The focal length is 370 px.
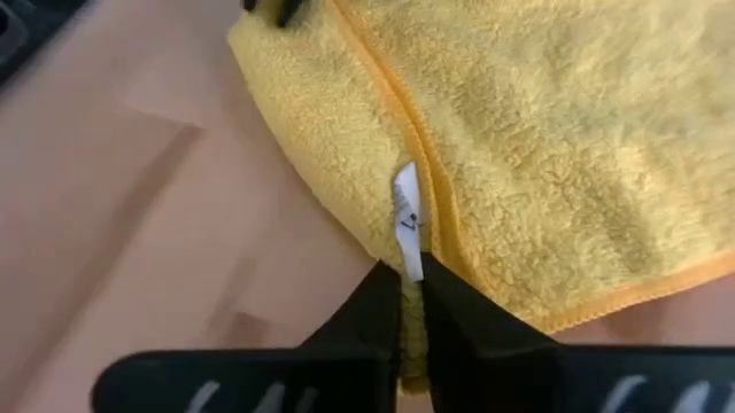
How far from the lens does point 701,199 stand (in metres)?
0.117

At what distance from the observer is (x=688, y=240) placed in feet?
0.363

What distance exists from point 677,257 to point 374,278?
3.58 inches

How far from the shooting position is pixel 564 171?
0.120 metres

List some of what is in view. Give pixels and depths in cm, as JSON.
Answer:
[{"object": "small white tag", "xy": [407, 218], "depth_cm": 10.7}]

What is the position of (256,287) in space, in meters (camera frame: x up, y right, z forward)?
(-0.024, -0.035, 0.114)

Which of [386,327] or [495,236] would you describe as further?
[495,236]

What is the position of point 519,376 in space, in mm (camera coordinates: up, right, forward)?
(-20, 18, 44)

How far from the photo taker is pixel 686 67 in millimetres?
137

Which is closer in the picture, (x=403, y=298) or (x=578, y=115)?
(x=403, y=298)

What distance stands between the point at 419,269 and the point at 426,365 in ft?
0.074

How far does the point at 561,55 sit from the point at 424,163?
71mm

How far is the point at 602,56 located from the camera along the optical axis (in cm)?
13.8

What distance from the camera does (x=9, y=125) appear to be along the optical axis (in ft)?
0.435

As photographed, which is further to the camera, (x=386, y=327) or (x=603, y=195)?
(x=603, y=195)

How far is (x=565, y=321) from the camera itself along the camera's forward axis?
103 mm

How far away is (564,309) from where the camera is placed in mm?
105

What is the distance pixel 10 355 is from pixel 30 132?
0.077 metres
